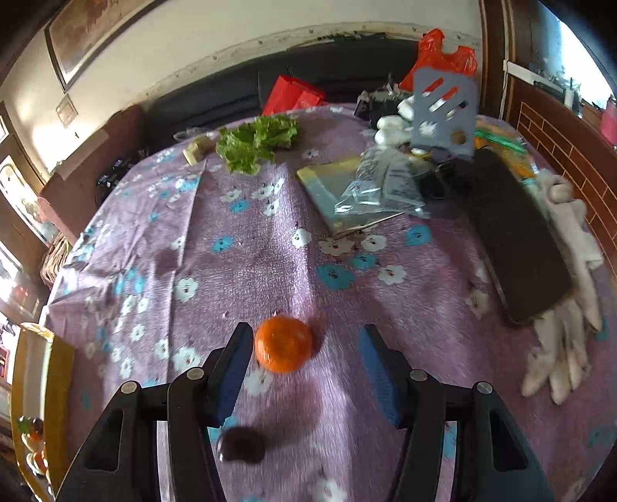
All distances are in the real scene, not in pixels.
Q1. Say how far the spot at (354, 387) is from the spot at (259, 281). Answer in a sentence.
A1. As the crow flies, the spot at (354, 387) to the spot at (259, 281) is 106 mm.

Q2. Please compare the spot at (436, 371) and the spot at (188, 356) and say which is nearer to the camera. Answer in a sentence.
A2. Weighing the spot at (436, 371) against the spot at (188, 356) for camera distance, the nearer is the spot at (436, 371).

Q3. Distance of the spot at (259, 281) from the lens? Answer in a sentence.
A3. The camera is separated from the spot at (259, 281) by 183 mm.

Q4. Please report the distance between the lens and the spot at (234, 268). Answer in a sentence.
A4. The estimated depth of the spot at (234, 268) from the camera is 195 mm.

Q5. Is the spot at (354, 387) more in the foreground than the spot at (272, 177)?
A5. Yes

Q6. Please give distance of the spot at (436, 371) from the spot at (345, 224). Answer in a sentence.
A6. The segment joining the spot at (436, 371) and the spot at (345, 224) has a length of 131 mm.

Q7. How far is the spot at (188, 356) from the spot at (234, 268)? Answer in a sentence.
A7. A string stretched from the spot at (188, 356) to the spot at (234, 268) would measure 84 mm.

